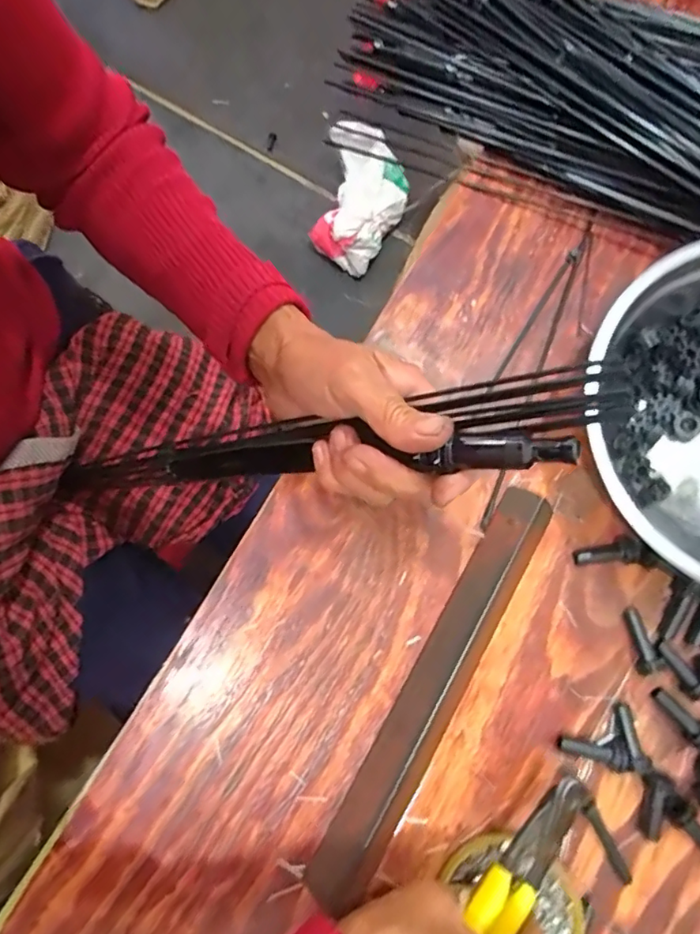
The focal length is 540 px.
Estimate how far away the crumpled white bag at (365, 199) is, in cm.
116.3
